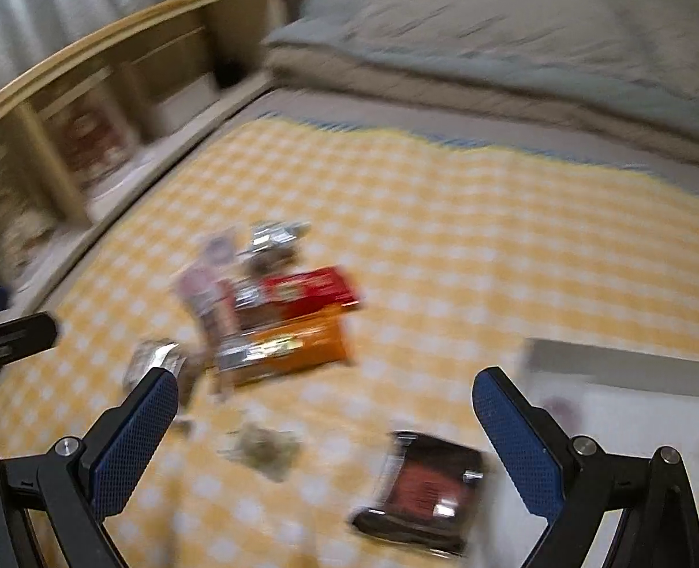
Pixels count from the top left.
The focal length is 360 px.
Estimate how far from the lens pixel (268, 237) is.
40.3 cm

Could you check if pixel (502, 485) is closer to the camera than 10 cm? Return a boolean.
false

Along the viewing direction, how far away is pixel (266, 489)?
24.4 cm

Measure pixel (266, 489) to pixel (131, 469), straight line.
20.5 cm

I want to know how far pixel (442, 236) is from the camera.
40.0 cm

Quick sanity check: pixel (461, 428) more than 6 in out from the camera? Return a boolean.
true

